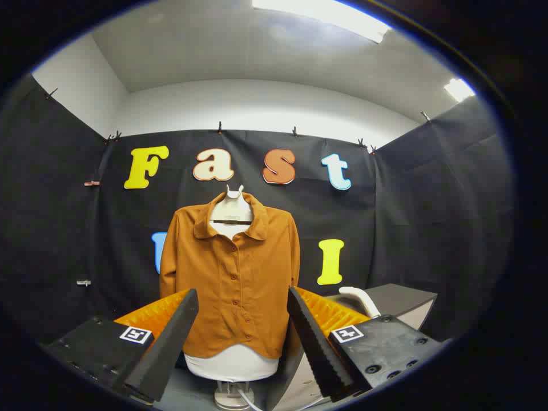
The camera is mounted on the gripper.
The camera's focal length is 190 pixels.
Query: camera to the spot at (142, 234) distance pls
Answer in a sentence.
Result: As far as I can tell, the spot at (142, 234) is 78.7 centimetres from the camera.
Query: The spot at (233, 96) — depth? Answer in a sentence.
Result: As far as I can tell, the spot at (233, 96) is 128.3 centimetres from the camera.
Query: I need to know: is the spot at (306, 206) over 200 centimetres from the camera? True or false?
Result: False.
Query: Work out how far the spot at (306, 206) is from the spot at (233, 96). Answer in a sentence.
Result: The 3D distance between the spot at (306, 206) and the spot at (233, 96) comes to 117.7 centimetres.
